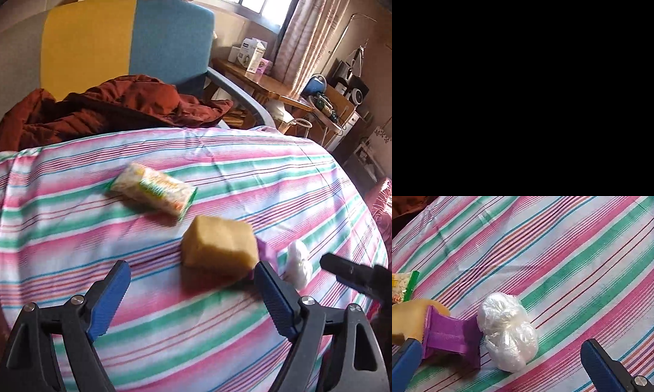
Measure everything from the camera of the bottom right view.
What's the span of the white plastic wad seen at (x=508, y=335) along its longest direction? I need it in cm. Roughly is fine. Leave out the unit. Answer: 7
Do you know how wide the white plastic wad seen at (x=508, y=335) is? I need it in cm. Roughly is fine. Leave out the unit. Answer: 4
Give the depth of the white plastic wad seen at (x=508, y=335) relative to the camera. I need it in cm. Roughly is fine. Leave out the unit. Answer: 15
